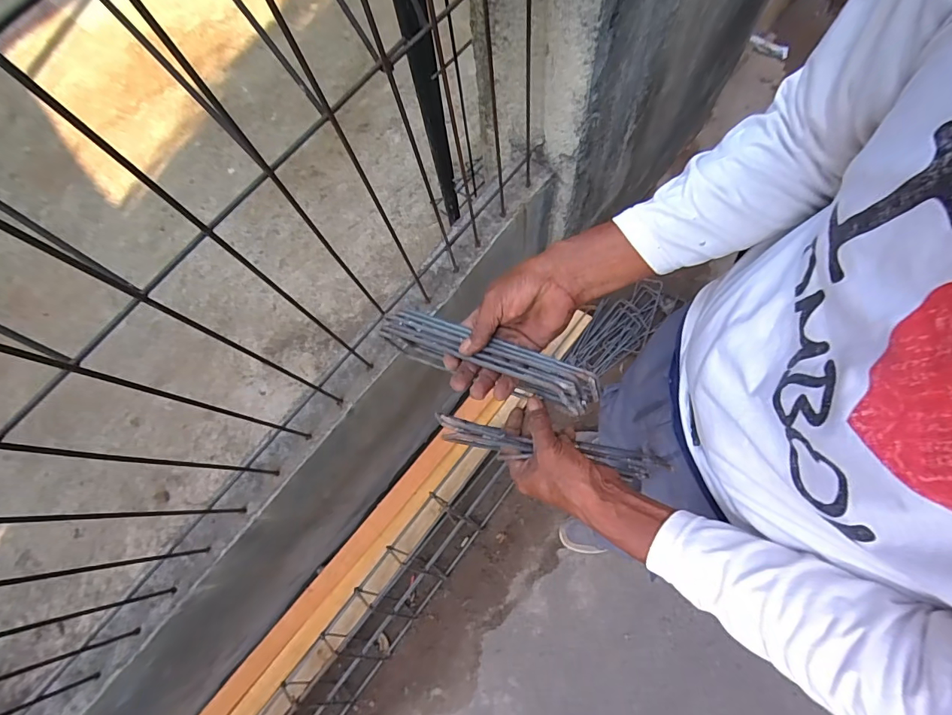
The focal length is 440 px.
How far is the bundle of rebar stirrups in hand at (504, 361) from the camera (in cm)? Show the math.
Opposite edges: (383, 321), (599, 398)
Physical size ~ 25.5 cm
Size in the image = sqrt((599 - 383)**2 + (398 - 321)**2) = 229 px
Depth = focal length * physical size / size in the image = 440 * 25.5 / 229 = 49.0 cm
